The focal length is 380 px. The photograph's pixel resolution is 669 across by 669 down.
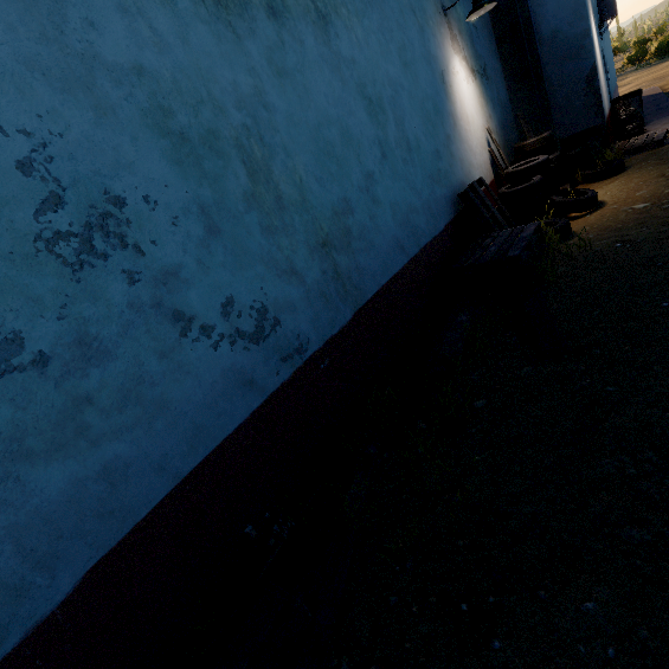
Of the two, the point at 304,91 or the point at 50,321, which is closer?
the point at 50,321

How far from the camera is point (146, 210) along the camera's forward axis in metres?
2.09

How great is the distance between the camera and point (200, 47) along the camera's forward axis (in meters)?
2.45

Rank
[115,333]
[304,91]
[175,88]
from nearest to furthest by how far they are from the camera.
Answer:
[115,333] → [175,88] → [304,91]

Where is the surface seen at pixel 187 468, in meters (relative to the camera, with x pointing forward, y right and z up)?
(2.16, -0.84, -0.75)

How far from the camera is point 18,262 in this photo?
1.65 meters

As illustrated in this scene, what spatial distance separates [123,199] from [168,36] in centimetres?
116

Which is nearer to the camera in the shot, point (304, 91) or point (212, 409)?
point (212, 409)

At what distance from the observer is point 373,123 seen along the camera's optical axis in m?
3.99

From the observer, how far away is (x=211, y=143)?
245cm

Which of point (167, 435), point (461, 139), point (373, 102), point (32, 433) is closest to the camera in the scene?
point (32, 433)

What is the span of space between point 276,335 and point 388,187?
7.73 feet

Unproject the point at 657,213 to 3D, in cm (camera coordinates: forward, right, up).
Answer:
(479, 407, 153)

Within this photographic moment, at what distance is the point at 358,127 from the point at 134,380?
10.5ft

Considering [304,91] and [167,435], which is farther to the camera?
[304,91]

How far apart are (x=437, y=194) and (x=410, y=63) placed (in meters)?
1.70

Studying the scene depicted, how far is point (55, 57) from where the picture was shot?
1.81 metres

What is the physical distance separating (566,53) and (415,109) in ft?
17.9

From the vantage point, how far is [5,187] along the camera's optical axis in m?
1.63

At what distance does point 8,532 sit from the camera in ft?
5.14

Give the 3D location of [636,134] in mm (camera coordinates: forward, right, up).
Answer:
(9036, 7222, 4809)

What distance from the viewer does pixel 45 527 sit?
166 cm

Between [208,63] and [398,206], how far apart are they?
2.37 m
